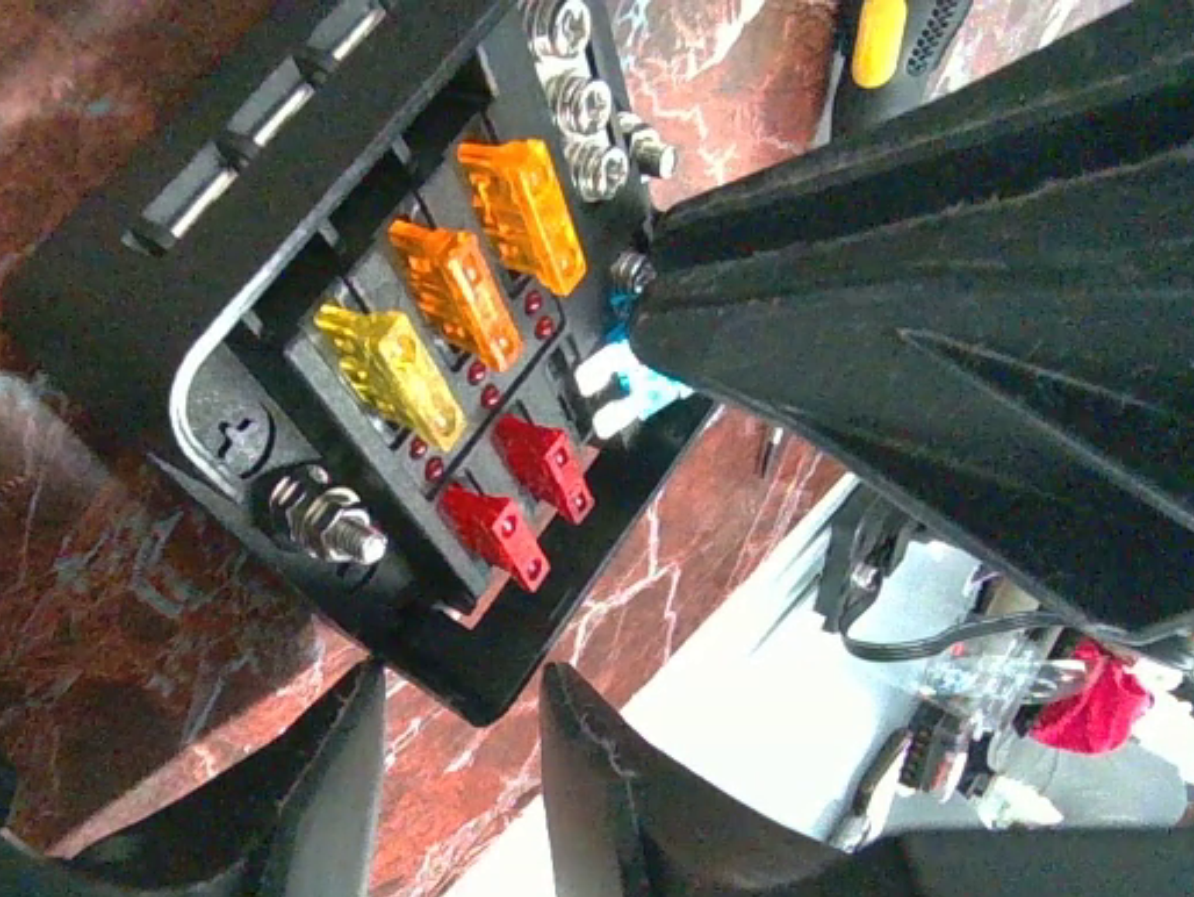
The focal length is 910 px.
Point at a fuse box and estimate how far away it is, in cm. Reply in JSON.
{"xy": [340, 291], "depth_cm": 9.4}
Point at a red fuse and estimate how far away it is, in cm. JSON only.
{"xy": [537, 451], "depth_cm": 12.2}
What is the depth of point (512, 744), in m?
0.22
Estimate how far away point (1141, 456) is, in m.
0.10
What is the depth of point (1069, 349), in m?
0.10
